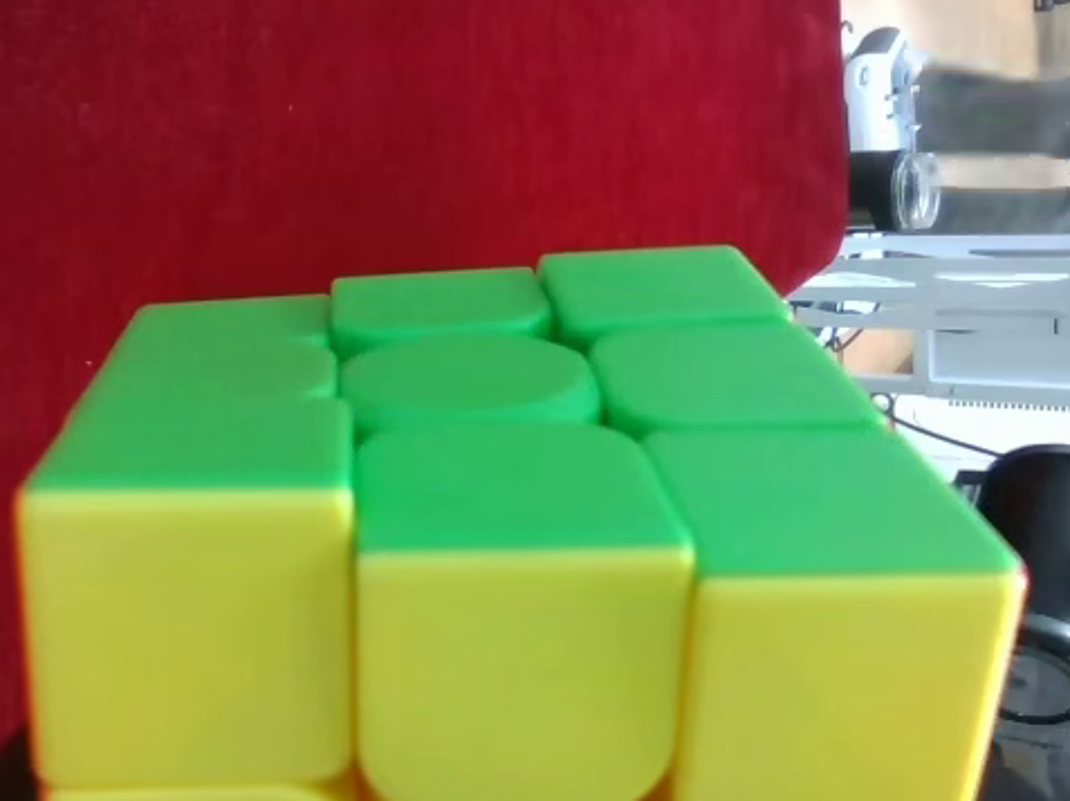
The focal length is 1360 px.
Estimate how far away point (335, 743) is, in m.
0.075
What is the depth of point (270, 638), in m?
0.073
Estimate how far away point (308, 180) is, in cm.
44.5
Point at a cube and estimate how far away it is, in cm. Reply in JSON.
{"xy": [526, 557], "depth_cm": 7.0}
